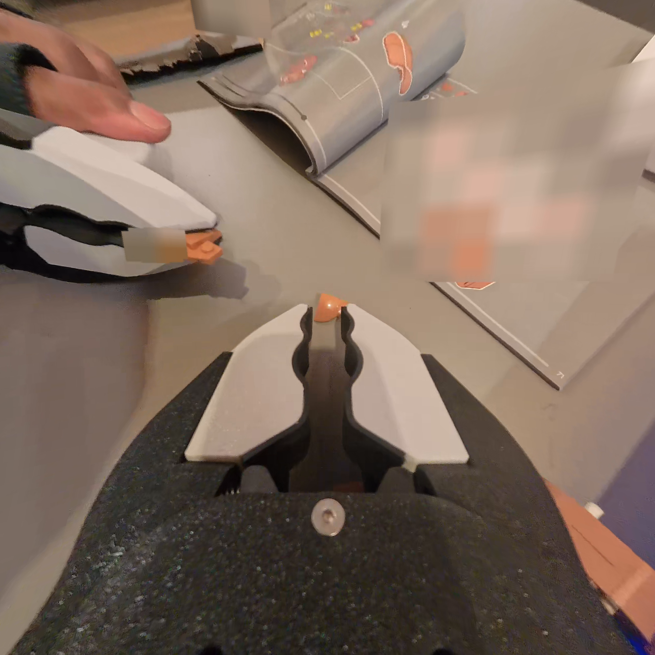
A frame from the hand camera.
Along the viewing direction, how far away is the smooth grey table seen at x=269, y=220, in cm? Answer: 18.7 cm
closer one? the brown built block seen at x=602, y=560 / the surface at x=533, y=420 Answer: The brown built block seen at x=602, y=560
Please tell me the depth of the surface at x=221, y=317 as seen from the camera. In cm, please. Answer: 17.0 cm
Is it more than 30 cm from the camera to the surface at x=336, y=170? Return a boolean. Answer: False
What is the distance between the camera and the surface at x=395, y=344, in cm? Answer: 10.0 cm
